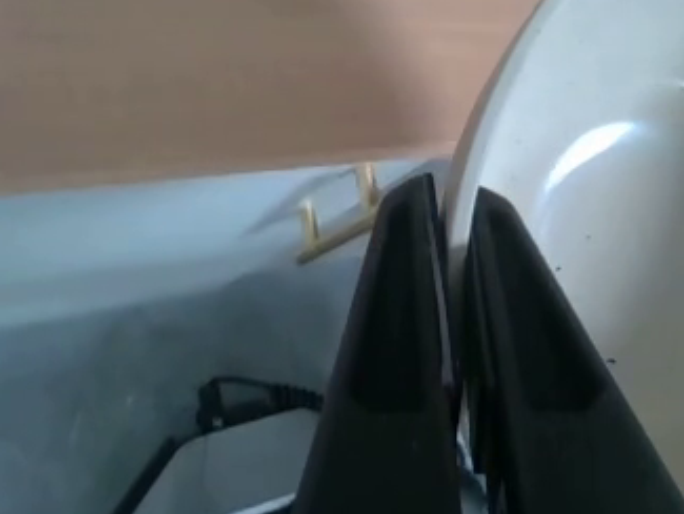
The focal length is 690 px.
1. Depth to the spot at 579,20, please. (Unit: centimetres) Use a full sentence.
The camera sees the spot at 579,20 at a depth of 12 centimetres.
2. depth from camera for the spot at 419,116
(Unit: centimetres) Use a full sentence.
The spot at 419,116 sits 24 centimetres from the camera.
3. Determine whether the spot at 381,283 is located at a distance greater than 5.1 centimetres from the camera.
yes
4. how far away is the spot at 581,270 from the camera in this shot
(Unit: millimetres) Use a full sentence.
From where the picture was taken, the spot at 581,270 is about 153 millimetres away.
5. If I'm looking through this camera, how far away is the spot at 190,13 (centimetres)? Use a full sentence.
The depth of the spot at 190,13 is 21 centimetres.
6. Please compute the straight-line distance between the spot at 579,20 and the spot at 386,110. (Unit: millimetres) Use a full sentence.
The segment joining the spot at 579,20 and the spot at 386,110 has a length of 118 millimetres.
